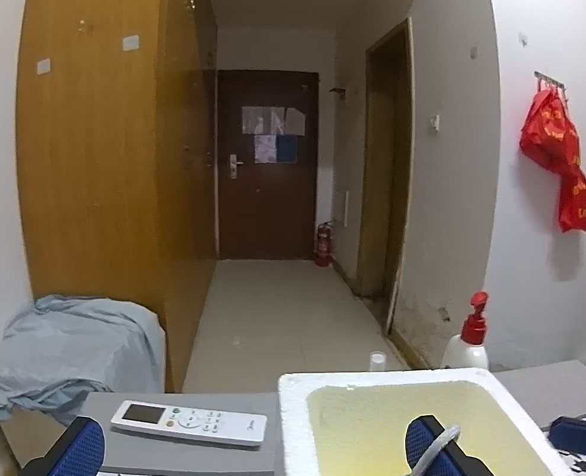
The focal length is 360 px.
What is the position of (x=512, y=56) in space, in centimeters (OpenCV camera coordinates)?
(89.2, -78.5, 115.0)

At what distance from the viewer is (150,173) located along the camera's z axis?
119.3 cm

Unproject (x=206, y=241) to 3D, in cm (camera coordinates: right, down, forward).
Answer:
(-67.5, 2.2, 281.2)

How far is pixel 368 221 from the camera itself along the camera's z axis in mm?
2832

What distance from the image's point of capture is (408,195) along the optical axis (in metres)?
2.050

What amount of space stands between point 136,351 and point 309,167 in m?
2.996

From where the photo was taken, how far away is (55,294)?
1.226 metres

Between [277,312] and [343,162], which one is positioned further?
[343,162]

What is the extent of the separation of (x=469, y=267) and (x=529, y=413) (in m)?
1.109

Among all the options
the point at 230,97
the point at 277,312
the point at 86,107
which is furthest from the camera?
the point at 230,97

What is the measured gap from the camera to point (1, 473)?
0.743 meters

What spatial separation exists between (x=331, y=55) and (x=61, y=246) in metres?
3.355

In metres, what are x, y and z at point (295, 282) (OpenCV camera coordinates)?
(0.024, 0.395, 3.223)

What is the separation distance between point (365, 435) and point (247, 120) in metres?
3.657

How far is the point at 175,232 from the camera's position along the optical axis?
60.78 inches

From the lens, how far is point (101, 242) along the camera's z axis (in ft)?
3.988

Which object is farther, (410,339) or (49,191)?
(410,339)

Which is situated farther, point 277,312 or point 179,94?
point 277,312

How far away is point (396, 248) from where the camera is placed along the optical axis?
93.99 inches

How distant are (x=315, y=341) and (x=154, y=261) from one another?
1.250 metres

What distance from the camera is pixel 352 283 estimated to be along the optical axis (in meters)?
3.084

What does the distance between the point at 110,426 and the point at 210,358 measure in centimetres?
159.5

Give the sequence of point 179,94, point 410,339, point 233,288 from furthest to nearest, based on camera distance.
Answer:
point 233,288 → point 410,339 → point 179,94
